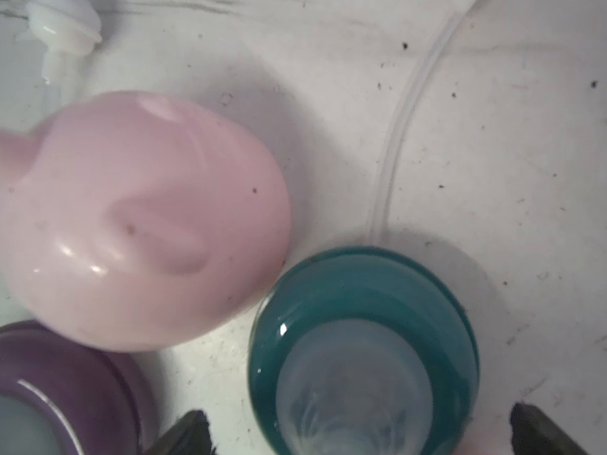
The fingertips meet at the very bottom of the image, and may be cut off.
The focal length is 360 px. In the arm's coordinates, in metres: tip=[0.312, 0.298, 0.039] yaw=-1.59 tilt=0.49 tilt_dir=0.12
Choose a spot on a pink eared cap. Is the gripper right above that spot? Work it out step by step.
Pink eared cap: pixel (135, 234)
Where the gripper would land: (358, 428)
Error right in the image ≈ -0.042 m
Error up in the image ≈ 0.047 m
Image right, in the arm's axes = (cos(yaw), sin(yaw)) = (cos(-1.59), sin(-1.59)) = (-0.019, -1.000)
Image up, in the arm's axes = (-sin(yaw), cos(yaw)) = (1.000, -0.019)
Move = error right * image right + error up * image up = -0.042 * (-0.019, -1.000) + 0.047 * (1.000, -0.019) = (0.048, 0.041) m
New position = tip + move = (0.312, 0.298) + (0.048, 0.041) = (0.360, 0.339) m
Distance to move = sqrt(0.048^2 + 0.041^2) = 0.063 m
Lined up (within 0.02 m)? 0.063 >= 0.02, so no
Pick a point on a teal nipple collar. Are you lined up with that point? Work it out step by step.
Teal nipple collar: pixel (363, 355)
Where the gripper would land: (358, 428)
Error right in the image ≈ 0.002 m
Error up in the image ≈ 0.020 m
Image right, in the arm's axes = (cos(yaw), sin(yaw)) = (cos(-1.59), sin(-1.59)) = (-0.019, -1.000)
Image up, in the arm's axes = (-sin(yaw), cos(yaw)) = (1.000, -0.019)
Move = error right * image right + error up * image up = 0.002 * (-0.019, -1.000) + 0.020 * (1.000, -0.019) = (0.020, -0.002) m
New position = tip + move = (0.312, 0.298) + (0.020, -0.002) = (0.332, 0.296) m
Distance to move = sqrt(0.020^2 + (-0.002)^2) = 0.02010 m
Lined up (within 0.02 m)? 0.02010 >= 0.02, so no
